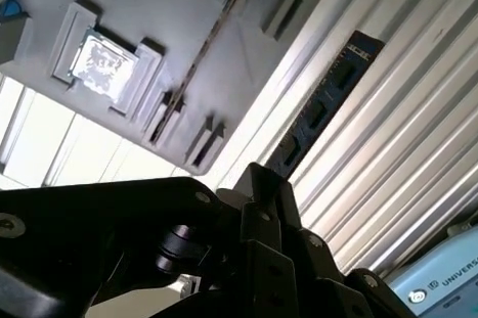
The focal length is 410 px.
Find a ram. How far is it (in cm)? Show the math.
Pixel: (327, 101)
Edges: (276, 171), (369, 37)
Apparent size = sqrt((369 - 276)^2 + (171 - 37)^2) = 163 px
True size ≈ 5.6 cm
Distance from the camera = focal length * true size / apparent size = 410 * 5.6 / 163 = 14.1 cm
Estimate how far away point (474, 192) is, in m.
0.36
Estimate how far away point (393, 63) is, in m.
0.30
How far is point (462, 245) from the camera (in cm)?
34.2
